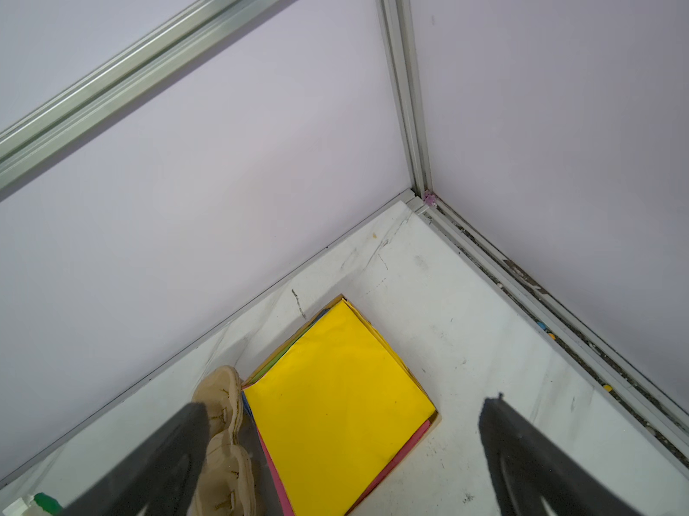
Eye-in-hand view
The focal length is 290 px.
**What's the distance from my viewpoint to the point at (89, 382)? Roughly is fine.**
539 millimetres.

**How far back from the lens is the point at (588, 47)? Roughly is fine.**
225 millimetres.

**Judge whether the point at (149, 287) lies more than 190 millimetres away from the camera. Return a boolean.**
True

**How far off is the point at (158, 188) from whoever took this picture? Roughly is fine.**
385 millimetres.

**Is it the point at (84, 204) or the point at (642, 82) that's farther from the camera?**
The point at (84, 204).

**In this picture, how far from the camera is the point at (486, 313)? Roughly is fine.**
433 millimetres.

